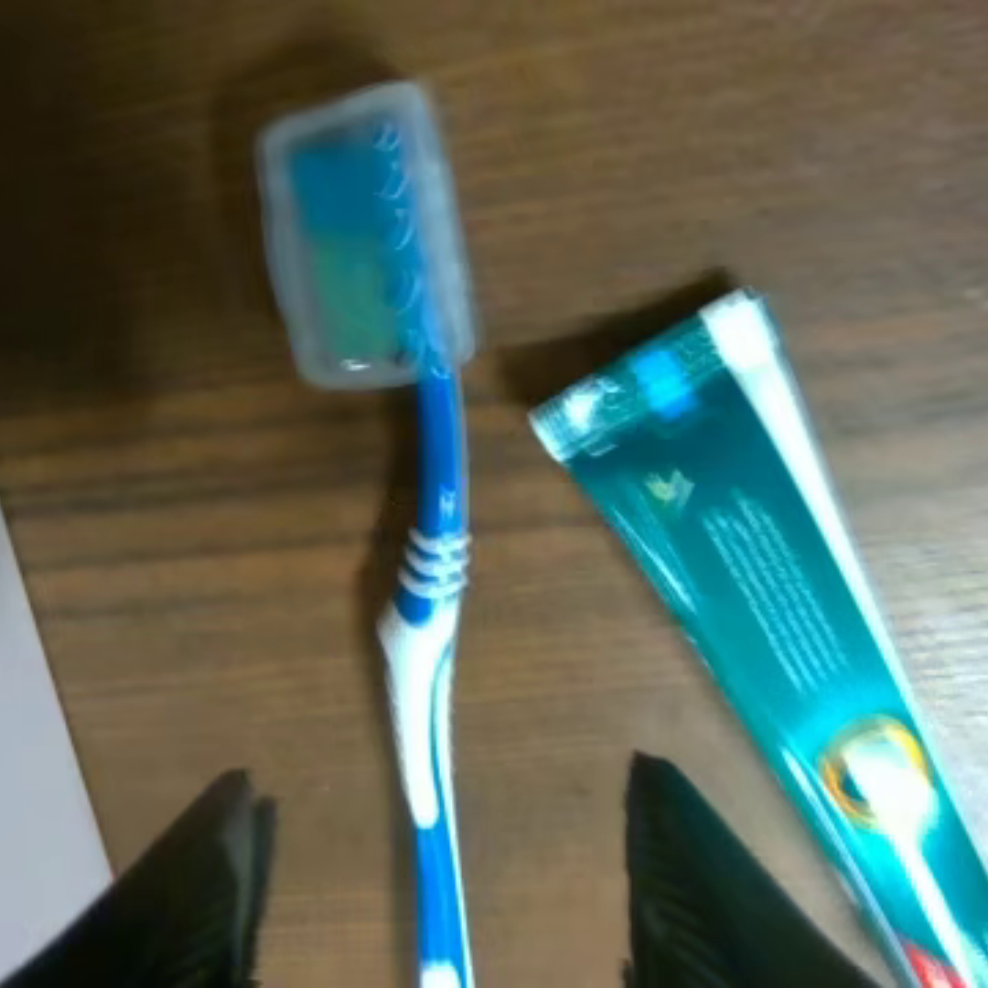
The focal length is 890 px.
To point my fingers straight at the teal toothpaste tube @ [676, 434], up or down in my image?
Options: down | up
up

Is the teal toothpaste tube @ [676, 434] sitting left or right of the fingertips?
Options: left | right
right

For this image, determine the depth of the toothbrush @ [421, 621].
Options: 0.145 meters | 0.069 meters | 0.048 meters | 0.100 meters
0.145 meters

